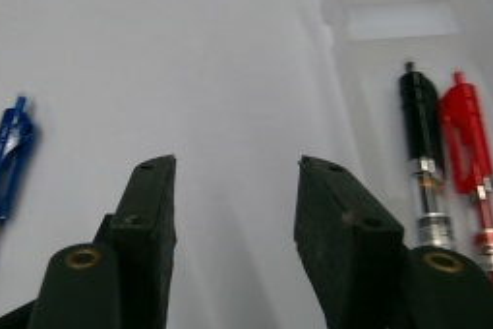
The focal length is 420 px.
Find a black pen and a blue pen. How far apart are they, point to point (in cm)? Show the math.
Black pen: at (418, 91), depth: about 18.2 cm
Blue pen: at (12, 148), depth: about 17.9 cm
Difference in the image plane: about 17.7 cm
Depth difference = 18.2 - 17.9 = 0.3 cm
Distance = sqrt(difference in the image plane^2 + depth difference^2) = sqrt(17.7^2 + 0.3^2) = 17.7 cm
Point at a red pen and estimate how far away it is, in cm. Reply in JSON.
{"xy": [461, 115], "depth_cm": 17.7}
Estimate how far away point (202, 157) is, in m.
0.18
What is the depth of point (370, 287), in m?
0.07
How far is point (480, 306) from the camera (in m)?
0.06
